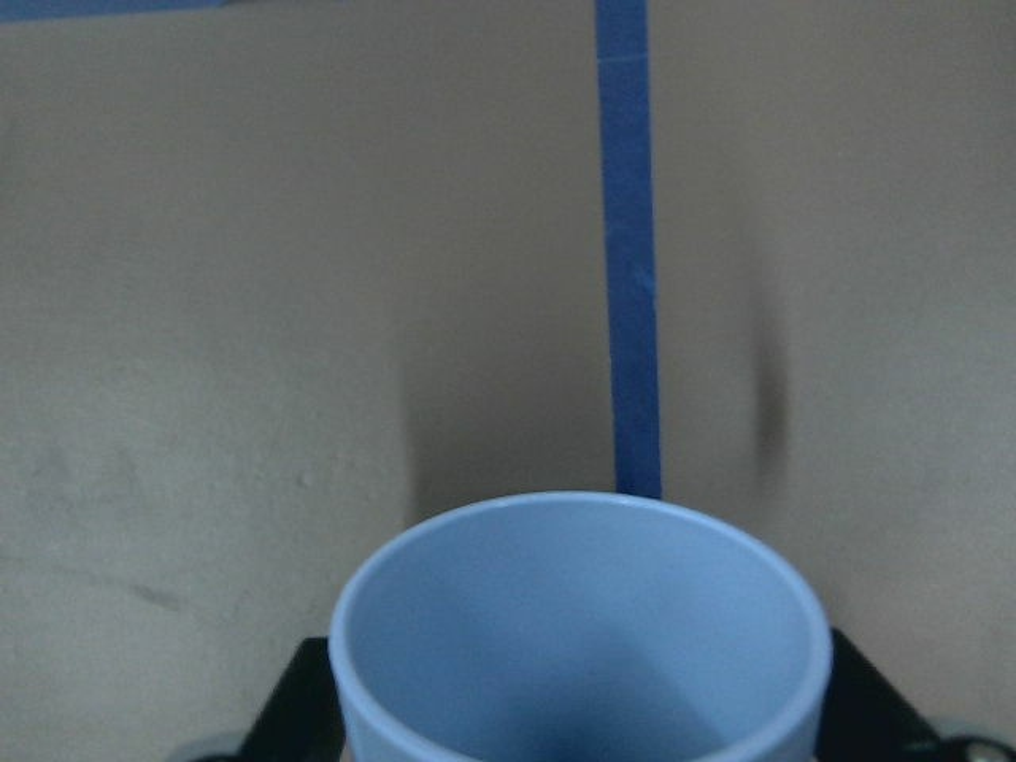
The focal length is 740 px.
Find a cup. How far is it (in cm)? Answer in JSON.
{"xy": [545, 626], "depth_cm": 15.1}
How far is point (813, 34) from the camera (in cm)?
14.3
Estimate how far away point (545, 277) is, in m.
0.152
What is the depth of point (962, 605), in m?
0.169
